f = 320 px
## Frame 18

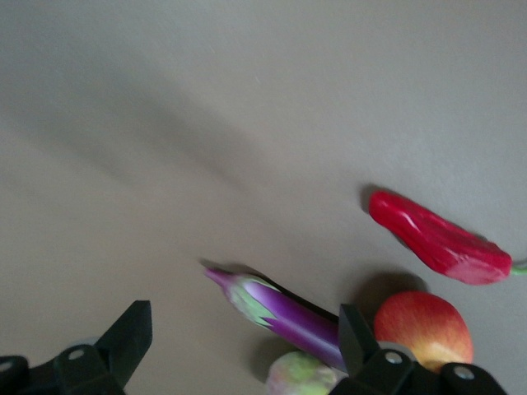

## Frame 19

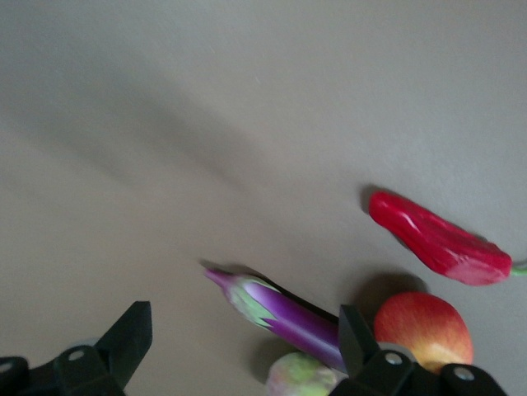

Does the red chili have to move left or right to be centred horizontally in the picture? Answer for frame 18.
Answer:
Left.
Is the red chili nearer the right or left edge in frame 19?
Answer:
Right.
